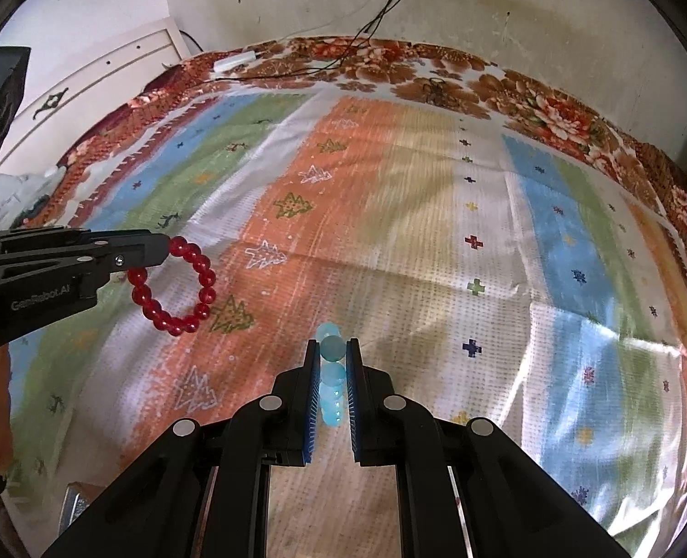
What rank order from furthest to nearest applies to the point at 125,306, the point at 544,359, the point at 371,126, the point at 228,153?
the point at 371,126, the point at 228,153, the point at 125,306, the point at 544,359

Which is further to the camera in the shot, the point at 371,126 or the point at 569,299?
the point at 371,126

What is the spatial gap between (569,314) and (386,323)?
0.610 feet

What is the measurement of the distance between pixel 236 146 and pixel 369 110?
23.7 cm

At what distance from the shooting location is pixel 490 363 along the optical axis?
0.617 ft

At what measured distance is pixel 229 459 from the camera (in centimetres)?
5.3

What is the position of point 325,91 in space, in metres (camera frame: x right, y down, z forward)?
(-0.036, -0.394, 0.495)

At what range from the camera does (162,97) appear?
0.568 meters

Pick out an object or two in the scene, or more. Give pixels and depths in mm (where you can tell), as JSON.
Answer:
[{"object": "pale blue bead bracelet", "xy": [332, 377]}, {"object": "striped cloth", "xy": [430, 240], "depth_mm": 258}, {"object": "white cabinet", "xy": [105, 89]}]

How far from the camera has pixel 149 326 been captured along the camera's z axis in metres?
0.200

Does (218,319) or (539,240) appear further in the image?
(539,240)

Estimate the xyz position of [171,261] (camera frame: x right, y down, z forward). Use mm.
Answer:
(-172, -19, 244)

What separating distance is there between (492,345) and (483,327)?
0.016m

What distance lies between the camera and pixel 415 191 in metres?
0.302

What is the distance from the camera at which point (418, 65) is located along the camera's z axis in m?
0.582

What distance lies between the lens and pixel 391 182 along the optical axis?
1.024ft

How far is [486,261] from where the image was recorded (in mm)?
244

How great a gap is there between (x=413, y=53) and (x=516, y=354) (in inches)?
32.31
